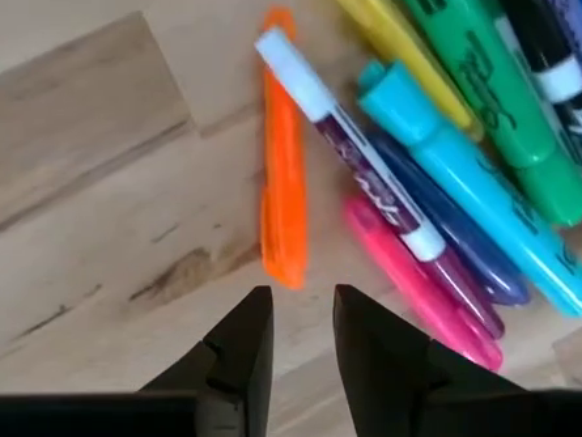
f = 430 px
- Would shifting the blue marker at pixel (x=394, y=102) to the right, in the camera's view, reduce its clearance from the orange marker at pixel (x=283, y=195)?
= no
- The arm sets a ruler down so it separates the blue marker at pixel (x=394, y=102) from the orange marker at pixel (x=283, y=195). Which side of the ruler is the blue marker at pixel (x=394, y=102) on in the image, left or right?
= right
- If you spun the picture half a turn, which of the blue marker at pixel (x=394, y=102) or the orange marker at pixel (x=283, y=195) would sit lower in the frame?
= the blue marker
